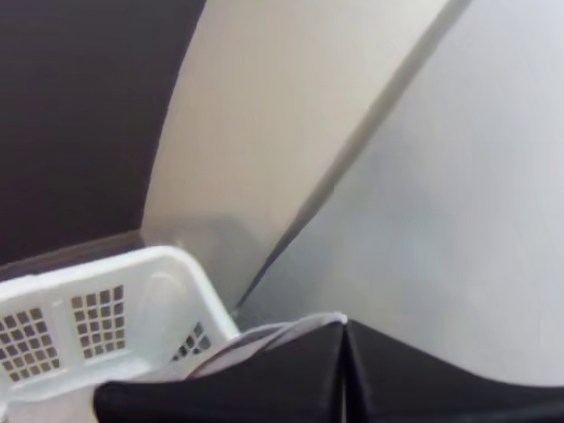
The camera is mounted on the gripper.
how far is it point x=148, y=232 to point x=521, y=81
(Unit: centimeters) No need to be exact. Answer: About 121 centimeters.
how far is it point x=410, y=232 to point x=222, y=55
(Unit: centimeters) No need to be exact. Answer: About 56 centimeters.
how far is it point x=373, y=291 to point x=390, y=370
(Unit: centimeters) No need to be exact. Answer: About 52 centimeters.
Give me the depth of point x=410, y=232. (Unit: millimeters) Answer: I'd estimate 489 millimeters.
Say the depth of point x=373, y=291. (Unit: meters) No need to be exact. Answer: Around 0.56 meters.
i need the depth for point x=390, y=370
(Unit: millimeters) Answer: Depth: 57 millimeters.
